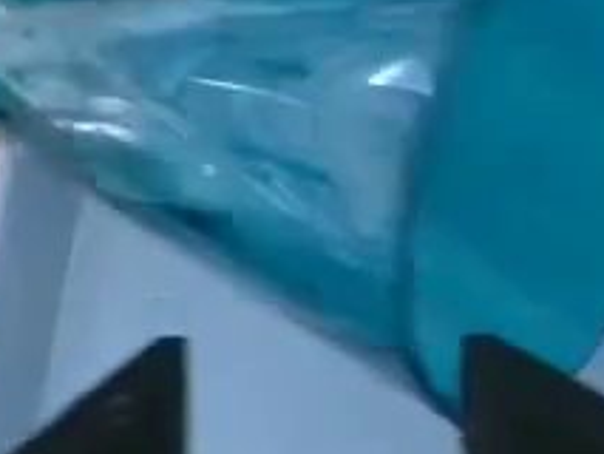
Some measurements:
Input: In this picture, how far from the camera is pixel <242, 356>? No need to be exact.
Output: 9 inches
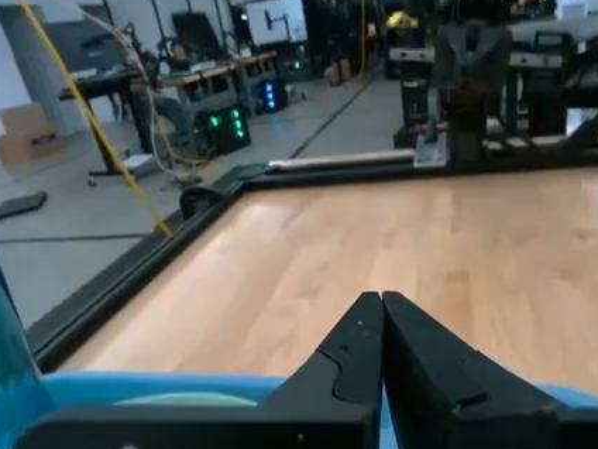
Input: In this picture, how far from the camera is pixel <153, 268>? No need to be exact.
Output: 21 inches
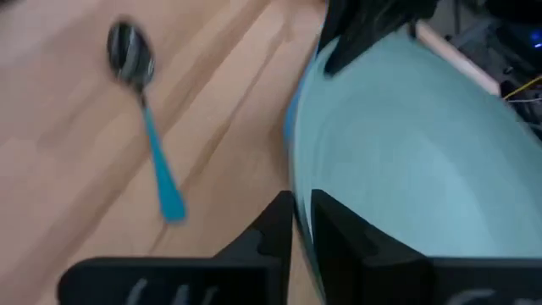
Input: In this picture, how far from the camera is pixel <200, 29>? No need to be exact.
Output: 13 inches
